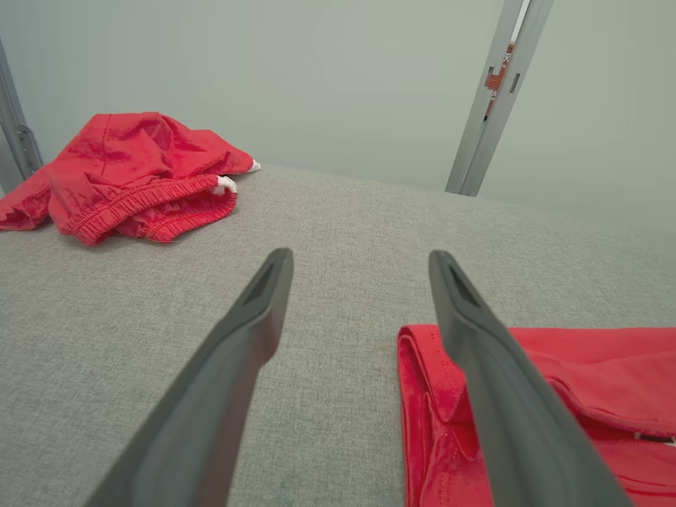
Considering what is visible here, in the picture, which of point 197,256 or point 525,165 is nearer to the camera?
point 197,256

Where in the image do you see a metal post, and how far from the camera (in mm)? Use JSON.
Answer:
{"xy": [503, 94], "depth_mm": 636}

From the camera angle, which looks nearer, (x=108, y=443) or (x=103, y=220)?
(x=108, y=443)

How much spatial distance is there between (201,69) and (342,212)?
53.0cm

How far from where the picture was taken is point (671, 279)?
333mm

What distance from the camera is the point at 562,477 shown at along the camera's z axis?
5.0 centimetres

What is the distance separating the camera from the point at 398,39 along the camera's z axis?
1.979 ft

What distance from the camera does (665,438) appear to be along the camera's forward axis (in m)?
0.186

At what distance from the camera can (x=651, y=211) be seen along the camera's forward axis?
734mm

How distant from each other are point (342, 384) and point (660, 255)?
41.7 cm

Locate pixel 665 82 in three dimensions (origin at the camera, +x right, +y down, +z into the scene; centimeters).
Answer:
(61.6, -32.2, 58.5)

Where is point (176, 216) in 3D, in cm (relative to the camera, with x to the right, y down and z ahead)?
(-13.8, -3.2, 29.6)

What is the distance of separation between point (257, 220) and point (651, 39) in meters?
0.759

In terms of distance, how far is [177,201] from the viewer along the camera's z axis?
30.2cm

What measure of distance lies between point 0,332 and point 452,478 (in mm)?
274

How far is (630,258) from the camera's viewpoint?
14.10 inches

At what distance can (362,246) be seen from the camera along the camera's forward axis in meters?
0.310

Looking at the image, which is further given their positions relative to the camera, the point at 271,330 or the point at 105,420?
the point at 105,420
